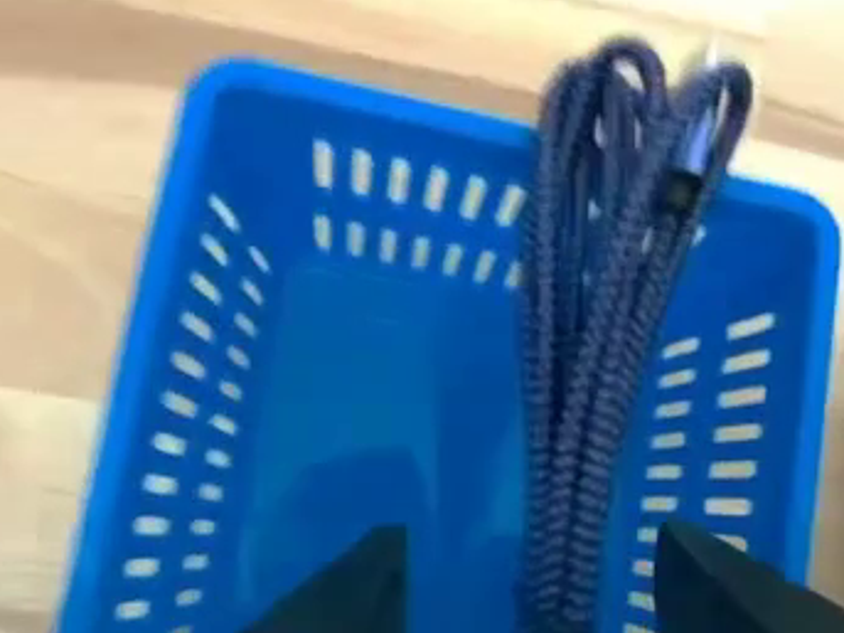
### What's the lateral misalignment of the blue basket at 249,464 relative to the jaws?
Left by 6 cm

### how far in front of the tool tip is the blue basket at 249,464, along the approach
Around 6 cm

